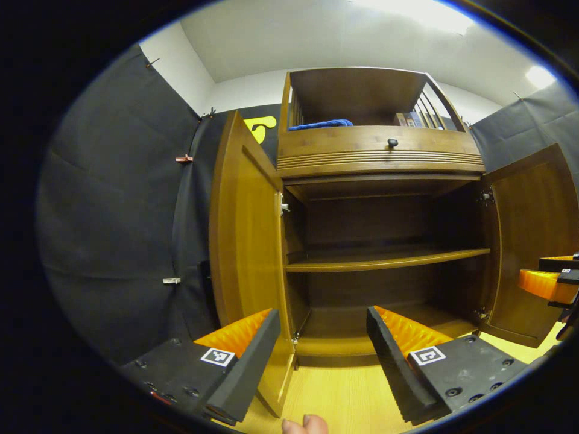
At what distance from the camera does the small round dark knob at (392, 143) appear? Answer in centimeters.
38
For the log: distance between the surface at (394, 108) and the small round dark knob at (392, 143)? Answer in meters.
0.59
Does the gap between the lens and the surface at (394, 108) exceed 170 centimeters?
no
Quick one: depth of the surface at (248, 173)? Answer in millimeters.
238
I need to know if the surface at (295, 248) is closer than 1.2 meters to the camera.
yes
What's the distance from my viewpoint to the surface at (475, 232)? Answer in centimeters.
36
